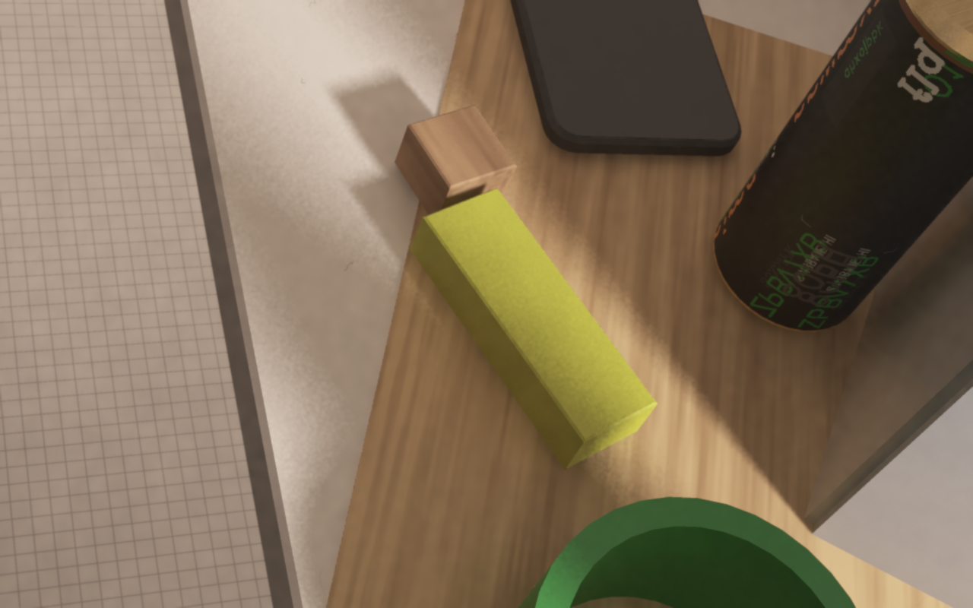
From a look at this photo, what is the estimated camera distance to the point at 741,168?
51.7 centimetres

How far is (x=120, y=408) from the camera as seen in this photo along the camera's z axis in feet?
3.610

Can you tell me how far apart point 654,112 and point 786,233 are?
8.2 cm

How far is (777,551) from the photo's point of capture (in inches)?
14.89

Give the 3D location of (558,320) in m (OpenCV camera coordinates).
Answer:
(0.021, 0.005, 0.436)

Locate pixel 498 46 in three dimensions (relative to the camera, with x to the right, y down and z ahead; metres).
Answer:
(0.004, -0.090, 0.517)

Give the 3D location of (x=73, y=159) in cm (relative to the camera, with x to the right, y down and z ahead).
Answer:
(-33.9, -11.8, 120.9)

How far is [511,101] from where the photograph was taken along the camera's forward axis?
19.85 inches

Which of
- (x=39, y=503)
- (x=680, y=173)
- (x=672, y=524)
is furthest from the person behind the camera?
(x=39, y=503)

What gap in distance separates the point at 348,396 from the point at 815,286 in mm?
149

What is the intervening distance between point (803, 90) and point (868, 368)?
0.434 ft

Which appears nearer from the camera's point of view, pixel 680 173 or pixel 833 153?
pixel 833 153

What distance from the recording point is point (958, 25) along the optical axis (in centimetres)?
37.6

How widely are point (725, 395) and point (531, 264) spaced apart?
75mm

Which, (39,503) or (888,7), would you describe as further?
(39,503)

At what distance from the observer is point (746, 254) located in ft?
1.532

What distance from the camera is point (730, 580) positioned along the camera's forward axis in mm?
394

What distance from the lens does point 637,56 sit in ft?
1.709

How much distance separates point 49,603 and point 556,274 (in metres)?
0.682

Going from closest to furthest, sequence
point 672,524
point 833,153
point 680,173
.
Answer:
point 672,524
point 833,153
point 680,173

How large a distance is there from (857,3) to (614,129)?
148 mm

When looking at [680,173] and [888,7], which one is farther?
[680,173]

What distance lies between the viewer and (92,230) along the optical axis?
1177mm
